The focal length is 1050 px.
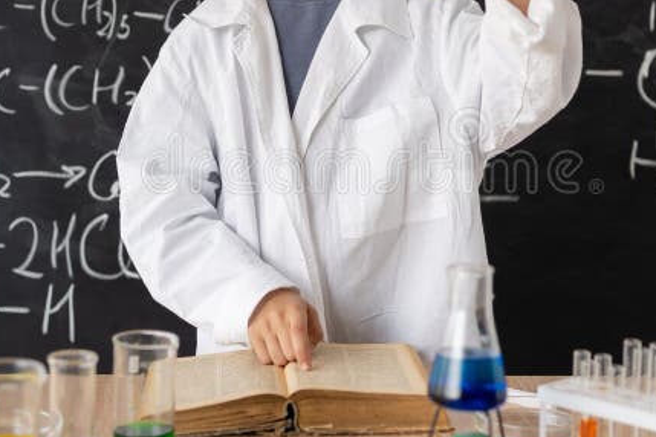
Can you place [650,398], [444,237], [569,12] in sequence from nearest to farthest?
1. [650,398]
2. [569,12]
3. [444,237]

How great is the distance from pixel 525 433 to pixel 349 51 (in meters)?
0.77

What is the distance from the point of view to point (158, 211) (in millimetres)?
1649

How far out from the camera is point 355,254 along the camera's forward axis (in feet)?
5.77

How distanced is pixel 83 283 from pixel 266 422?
1.50 meters

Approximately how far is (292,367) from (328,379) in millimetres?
87

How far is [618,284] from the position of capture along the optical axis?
263 centimetres

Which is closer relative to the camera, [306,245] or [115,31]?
[306,245]

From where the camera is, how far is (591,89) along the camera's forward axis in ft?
8.50

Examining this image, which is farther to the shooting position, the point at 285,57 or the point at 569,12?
the point at 285,57

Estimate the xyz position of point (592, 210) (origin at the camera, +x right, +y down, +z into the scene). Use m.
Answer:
(0.66, -0.02, 2.62)

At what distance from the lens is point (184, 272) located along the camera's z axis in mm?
1609

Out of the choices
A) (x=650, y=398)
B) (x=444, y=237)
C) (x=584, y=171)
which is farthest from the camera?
(x=584, y=171)

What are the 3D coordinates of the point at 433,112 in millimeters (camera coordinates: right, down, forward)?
(178, -179, 1766)

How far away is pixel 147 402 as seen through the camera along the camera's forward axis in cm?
114

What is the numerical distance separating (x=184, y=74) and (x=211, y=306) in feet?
1.42

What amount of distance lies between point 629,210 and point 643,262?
0.14 metres

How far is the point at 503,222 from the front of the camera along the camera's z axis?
2626 millimetres

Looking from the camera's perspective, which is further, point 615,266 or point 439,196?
point 615,266

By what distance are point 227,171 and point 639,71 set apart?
1286mm

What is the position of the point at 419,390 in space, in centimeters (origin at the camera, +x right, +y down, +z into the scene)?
(11, 21, 128)

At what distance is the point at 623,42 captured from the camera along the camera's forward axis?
2.58m

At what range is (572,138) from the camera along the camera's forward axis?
2.60 metres
